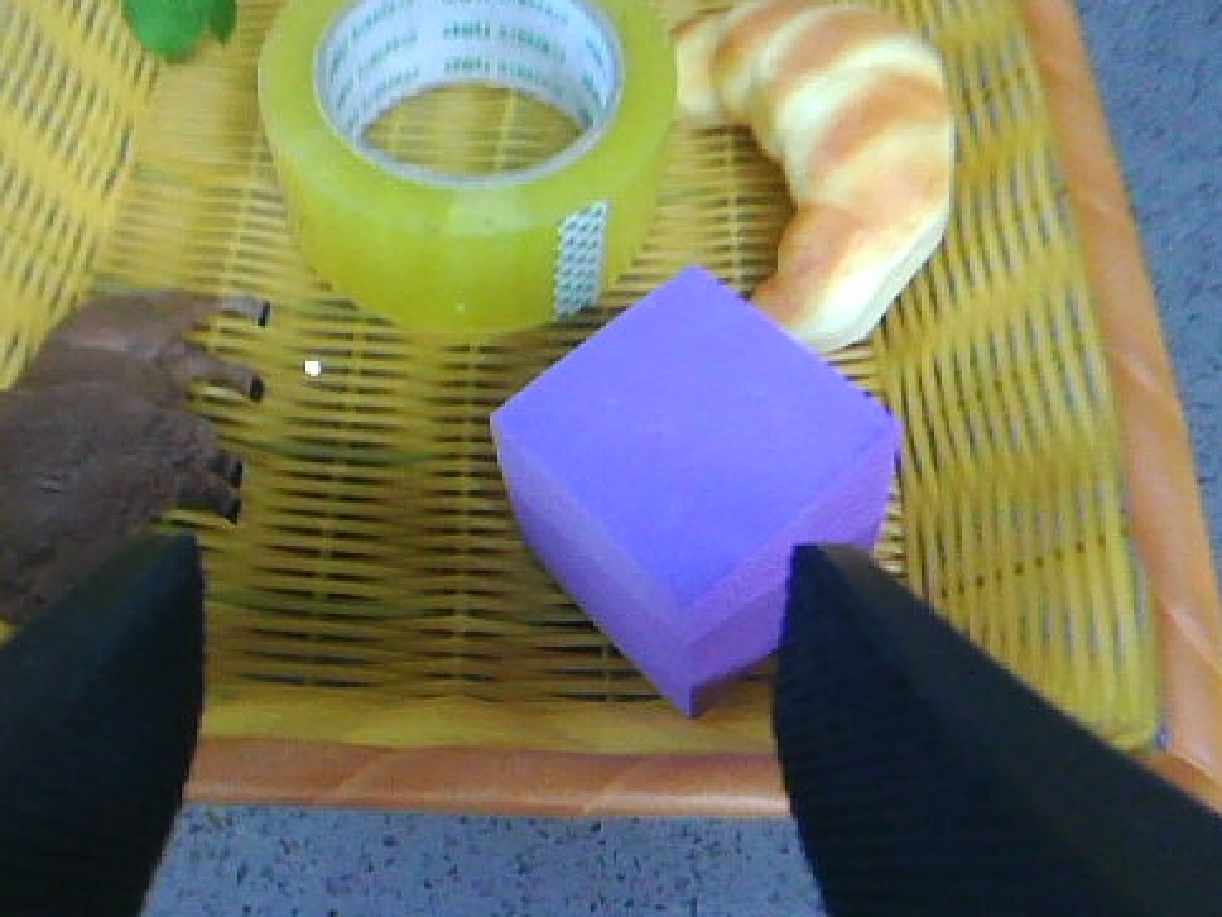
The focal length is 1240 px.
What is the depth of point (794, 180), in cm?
31.8
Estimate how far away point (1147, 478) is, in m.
0.246
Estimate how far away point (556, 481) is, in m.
0.244
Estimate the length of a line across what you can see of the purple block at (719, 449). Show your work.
Physical size ≈ 7.7 cm
Endpoints: (569, 592), (817, 357)
Size in the image = √((817 - 569)² + (592 - 357)²) = 342 px
